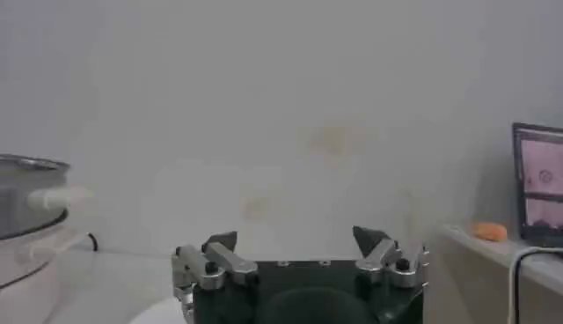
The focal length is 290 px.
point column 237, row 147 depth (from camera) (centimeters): 66.1
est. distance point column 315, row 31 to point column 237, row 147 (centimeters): 31.5
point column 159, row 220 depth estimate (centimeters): 66.9
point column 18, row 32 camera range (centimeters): 63.0
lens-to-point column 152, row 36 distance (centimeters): 63.8
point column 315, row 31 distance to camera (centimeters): 64.5
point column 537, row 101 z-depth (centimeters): 67.1
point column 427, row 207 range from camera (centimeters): 68.4
